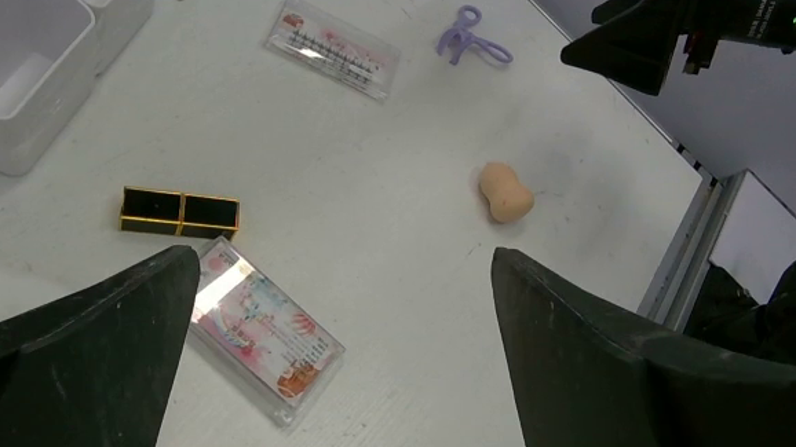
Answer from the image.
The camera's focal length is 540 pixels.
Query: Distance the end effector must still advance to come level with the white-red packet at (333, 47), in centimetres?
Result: 34.4 centimetres
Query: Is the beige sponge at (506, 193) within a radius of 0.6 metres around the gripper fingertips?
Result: yes
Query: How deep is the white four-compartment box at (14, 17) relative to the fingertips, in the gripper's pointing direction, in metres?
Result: 0.213 metres
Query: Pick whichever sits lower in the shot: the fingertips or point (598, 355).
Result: point (598, 355)
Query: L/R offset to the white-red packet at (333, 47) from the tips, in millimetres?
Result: 23 millimetres to the left
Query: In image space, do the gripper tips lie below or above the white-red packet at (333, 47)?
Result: below
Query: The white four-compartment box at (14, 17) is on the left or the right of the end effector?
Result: left
